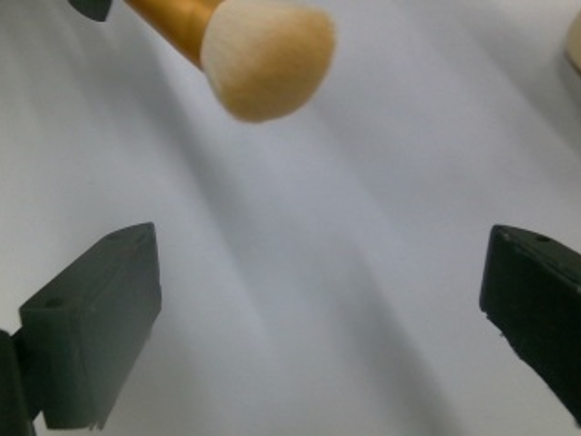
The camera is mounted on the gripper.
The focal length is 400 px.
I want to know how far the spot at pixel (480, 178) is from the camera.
Approx. 7 in
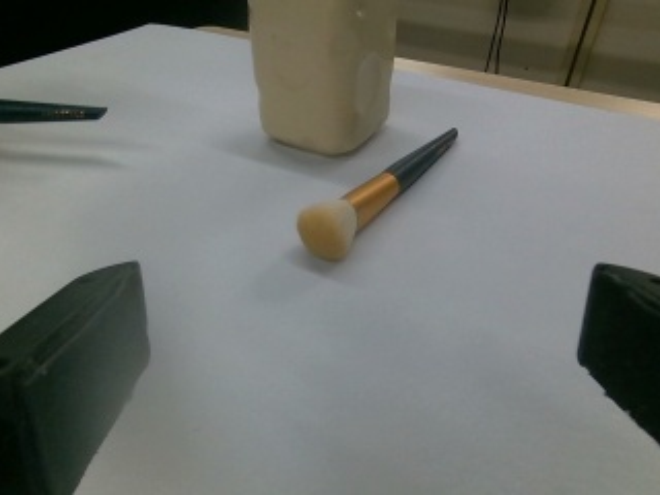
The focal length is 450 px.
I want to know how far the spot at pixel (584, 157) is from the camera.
Approx. 12 in
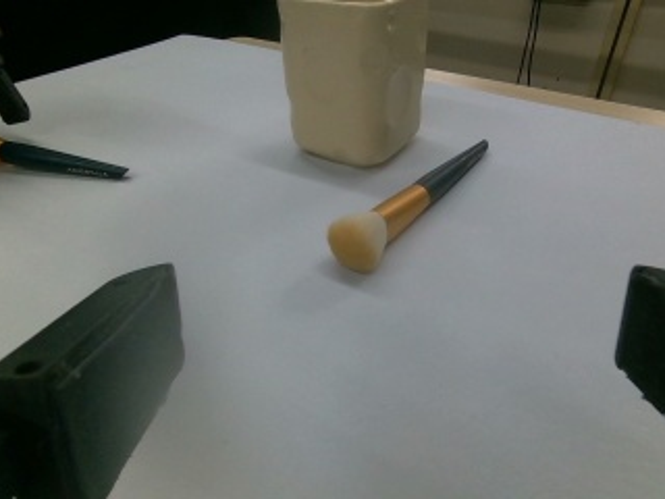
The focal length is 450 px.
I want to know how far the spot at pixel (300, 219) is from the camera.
Approx. 11 in
